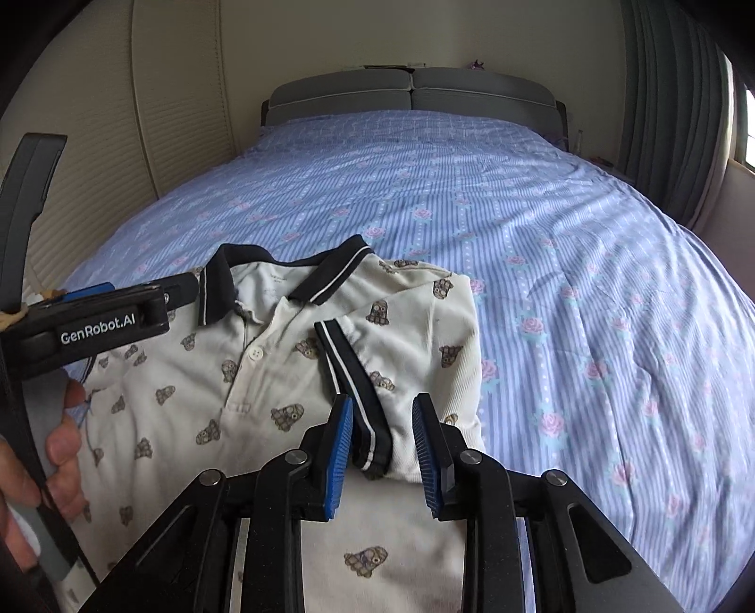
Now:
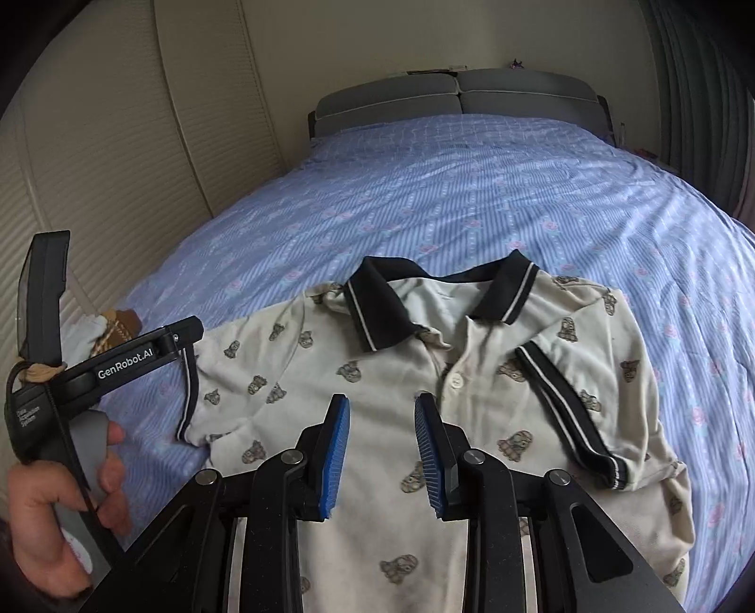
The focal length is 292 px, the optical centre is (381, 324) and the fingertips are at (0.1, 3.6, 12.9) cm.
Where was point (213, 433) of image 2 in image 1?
[94, 388]
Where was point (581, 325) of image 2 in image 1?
[395, 308]
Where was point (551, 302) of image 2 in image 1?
[373, 285]
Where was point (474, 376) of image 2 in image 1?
[272, 351]
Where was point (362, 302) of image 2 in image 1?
[208, 283]
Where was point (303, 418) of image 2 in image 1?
[153, 379]
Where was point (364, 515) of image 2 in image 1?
[169, 460]
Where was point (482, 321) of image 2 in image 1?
[298, 301]
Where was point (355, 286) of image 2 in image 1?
[208, 270]
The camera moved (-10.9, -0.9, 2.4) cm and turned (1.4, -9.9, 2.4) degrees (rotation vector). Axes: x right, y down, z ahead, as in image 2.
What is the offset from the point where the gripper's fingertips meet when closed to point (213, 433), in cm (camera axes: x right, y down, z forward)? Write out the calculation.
Match in image 1: (94, 388)
Lens distortion: too large to triangulate
Estimated depth ≈ 20.0 cm
Right of the camera ≈ -14.0 cm
Down from the camera ≈ 9.0 cm
From the fingertips = (right, down, depth) - fingertips = (-14.0, 9.0, 20.0) - (0.1, 3.6, 12.9) = (-14.1, 5.4, 7.1) cm
Is that point where the fingertips would close? no
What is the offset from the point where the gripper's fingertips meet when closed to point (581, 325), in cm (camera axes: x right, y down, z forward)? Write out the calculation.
Match in image 1: (395, 308)
Lens distortion: too large to triangulate
Estimated depth ≈ 18.9 cm
Right of the camera ≈ 15.6 cm
Down from the camera ≈ 0.1 cm
From the fingertips = (right, down, depth) - fingertips = (15.6, 0.1, 18.9) - (0.1, 3.6, 12.9) = (15.5, -3.5, 6.0) cm
Is that point where the fingertips would close? no
